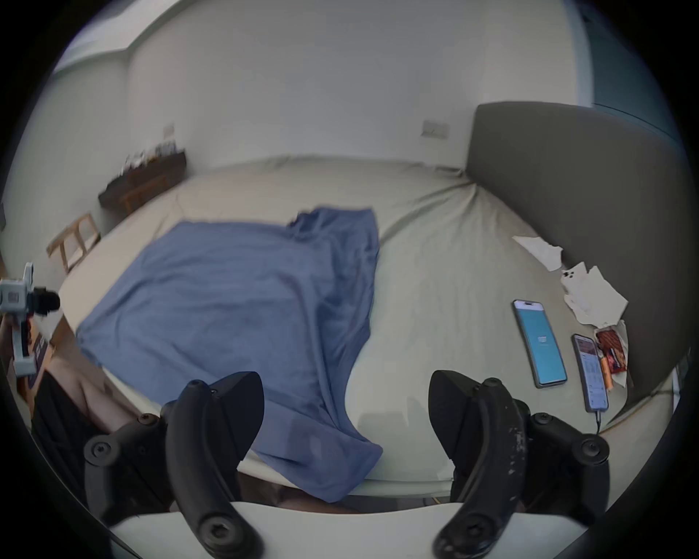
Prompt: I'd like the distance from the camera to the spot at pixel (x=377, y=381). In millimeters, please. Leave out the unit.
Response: 215

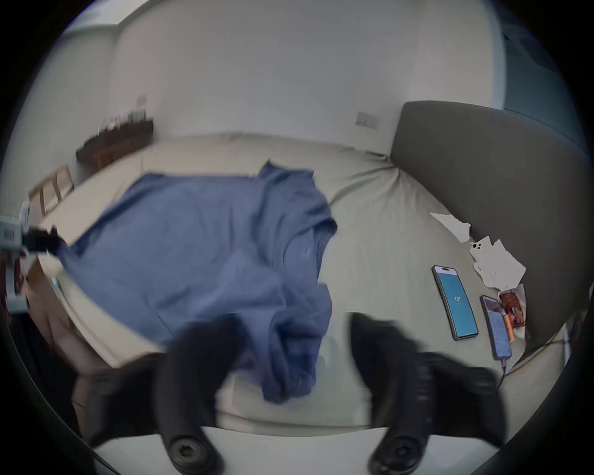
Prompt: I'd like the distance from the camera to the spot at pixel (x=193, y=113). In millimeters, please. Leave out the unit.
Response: 1087

